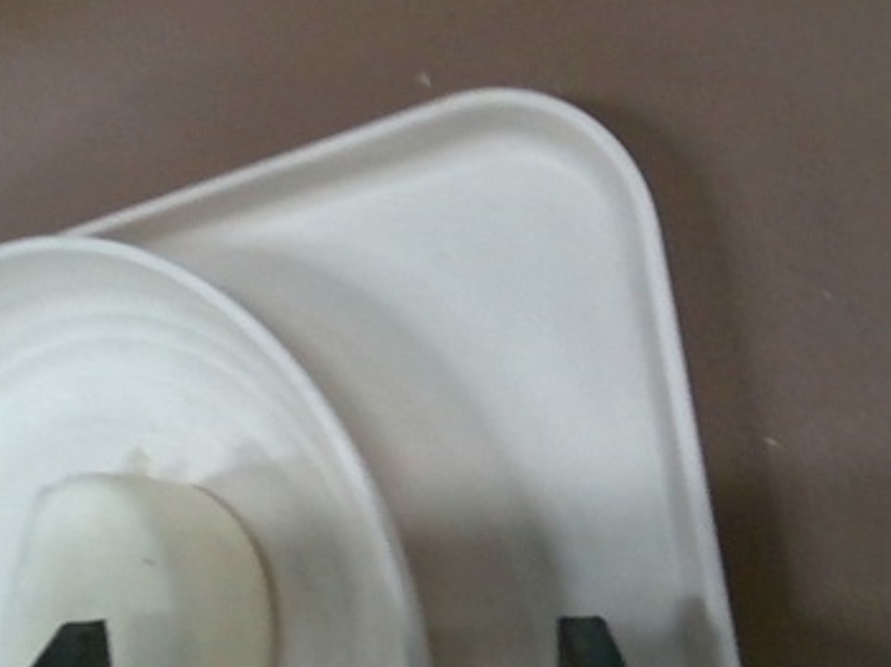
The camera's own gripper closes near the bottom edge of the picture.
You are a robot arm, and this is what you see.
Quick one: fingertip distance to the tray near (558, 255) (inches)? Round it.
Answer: Looks like 3 inches.
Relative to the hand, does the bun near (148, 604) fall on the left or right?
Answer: Hmm, left.
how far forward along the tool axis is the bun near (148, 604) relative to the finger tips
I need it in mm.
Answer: Approx. 12 millimeters.
